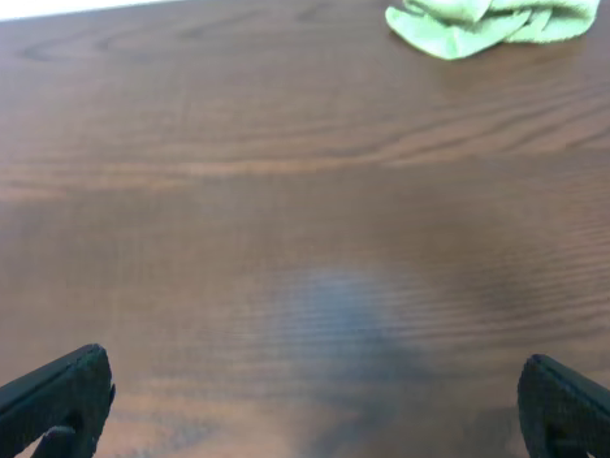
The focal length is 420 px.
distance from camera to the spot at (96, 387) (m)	0.091
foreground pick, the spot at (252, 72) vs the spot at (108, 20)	spot at (252, 72)
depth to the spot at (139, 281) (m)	0.279
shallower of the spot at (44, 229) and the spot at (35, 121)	spot at (44, 229)
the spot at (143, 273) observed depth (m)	0.282
